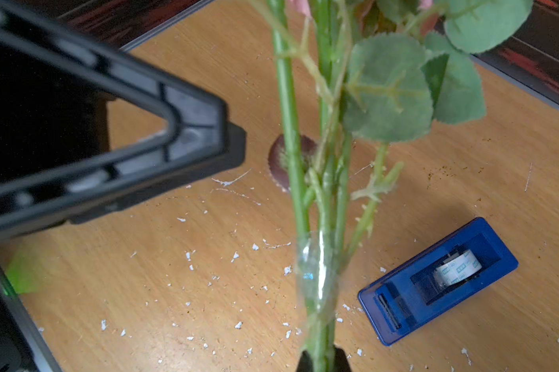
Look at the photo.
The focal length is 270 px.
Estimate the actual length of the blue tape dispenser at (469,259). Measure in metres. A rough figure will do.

0.16 m

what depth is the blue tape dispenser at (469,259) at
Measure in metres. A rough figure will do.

0.25 m

